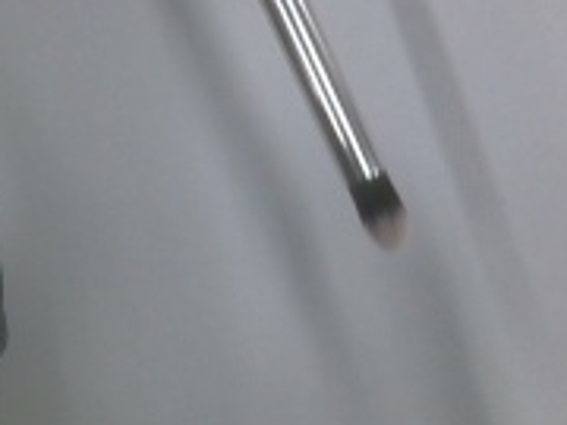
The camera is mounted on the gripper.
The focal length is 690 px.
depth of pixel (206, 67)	17.1 cm.
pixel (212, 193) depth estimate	16.6 cm.
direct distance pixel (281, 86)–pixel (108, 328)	7.3 cm.
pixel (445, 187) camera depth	16.5 cm.
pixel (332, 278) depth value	16.3 cm.
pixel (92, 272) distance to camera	16.4 cm.
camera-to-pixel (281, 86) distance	17.0 cm.
